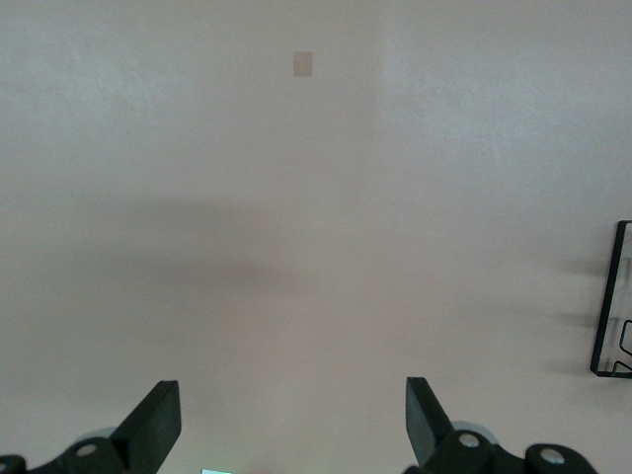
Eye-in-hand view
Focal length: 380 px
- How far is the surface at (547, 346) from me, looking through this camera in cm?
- 55.0 centimetres
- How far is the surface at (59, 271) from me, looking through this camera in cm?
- 56.6 centimetres
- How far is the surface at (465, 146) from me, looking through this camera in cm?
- 49.6 centimetres
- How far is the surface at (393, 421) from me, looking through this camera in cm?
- 59.1 centimetres
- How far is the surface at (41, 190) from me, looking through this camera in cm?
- 54.0 centimetres
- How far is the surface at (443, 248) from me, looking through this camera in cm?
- 52.7 centimetres
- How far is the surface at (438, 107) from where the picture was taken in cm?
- 48.7 centimetres
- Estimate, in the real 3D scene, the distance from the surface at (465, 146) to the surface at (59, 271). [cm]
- 60.5 centimetres
